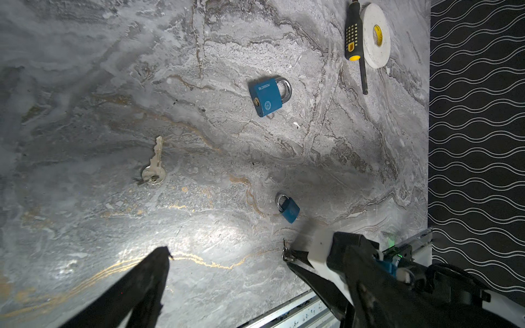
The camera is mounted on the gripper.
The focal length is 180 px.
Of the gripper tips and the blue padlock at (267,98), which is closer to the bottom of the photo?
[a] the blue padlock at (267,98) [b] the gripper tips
[b]
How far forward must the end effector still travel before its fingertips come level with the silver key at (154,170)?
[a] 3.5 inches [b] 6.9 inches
[a]
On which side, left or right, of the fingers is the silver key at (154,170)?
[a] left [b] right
[a]
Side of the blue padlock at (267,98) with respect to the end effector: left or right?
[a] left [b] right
[b]
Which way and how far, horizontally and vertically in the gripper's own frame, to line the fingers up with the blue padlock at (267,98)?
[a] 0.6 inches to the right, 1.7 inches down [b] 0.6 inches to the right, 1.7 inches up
[b]
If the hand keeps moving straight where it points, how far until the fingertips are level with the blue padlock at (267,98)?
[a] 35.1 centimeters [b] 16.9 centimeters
[b]
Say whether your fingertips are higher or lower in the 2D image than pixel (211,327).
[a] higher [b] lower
[a]
